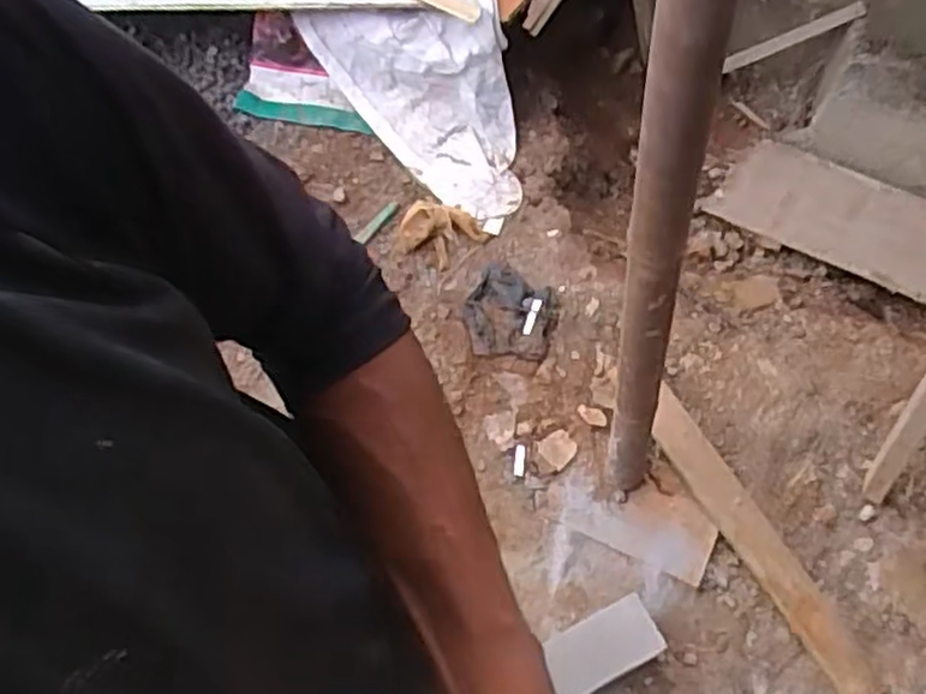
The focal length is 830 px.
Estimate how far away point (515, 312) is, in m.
1.65
